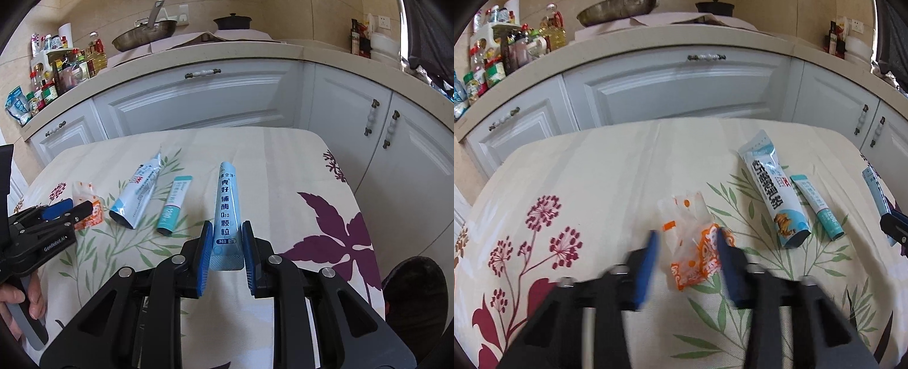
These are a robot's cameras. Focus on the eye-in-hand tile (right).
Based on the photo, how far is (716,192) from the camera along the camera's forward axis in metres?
0.172

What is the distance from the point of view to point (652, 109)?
497 millimetres

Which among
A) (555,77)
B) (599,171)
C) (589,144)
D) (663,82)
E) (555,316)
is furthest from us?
(663,82)

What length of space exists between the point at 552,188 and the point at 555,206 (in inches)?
1.42

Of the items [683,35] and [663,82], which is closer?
[683,35]

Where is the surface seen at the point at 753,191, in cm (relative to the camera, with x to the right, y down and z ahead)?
(7.1, 0.6, 17.0)

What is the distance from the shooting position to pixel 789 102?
632mm

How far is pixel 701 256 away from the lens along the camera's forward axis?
0.363 ft

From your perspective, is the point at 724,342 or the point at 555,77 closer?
the point at 724,342

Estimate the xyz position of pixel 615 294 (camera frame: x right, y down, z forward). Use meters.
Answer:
(-0.027, 0.044, 0.060)

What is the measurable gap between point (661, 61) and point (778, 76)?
47.3 cm

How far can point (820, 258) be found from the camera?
112mm

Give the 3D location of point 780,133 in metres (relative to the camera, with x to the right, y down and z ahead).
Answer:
(0.157, -0.083, 0.250)

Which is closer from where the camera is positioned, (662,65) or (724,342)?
(724,342)

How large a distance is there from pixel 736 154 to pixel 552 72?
449mm

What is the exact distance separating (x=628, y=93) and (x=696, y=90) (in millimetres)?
202

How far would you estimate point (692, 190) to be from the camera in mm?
175

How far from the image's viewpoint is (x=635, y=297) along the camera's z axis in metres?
0.064

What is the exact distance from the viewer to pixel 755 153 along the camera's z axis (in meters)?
0.185

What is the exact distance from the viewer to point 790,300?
0.059 metres

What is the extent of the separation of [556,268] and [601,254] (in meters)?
0.048

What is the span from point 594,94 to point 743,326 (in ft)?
1.729

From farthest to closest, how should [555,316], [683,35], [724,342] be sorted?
[683,35]
[724,342]
[555,316]
